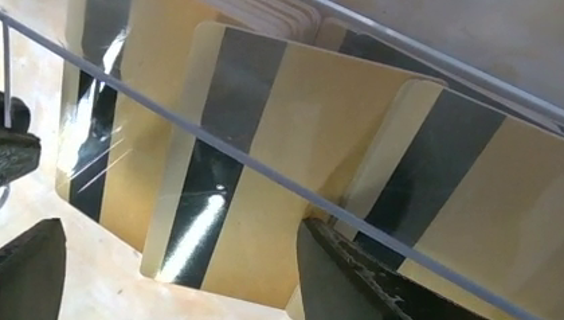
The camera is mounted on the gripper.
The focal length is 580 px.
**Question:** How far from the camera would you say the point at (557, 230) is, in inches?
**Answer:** 4.8 in.

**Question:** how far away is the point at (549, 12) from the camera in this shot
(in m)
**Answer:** I'd say 0.119 m.

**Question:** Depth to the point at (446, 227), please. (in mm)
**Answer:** 127 mm, roughly.

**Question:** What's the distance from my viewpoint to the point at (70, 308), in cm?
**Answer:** Roughly 26.7 cm.

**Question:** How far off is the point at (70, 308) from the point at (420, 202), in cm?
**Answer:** About 20.1 cm.

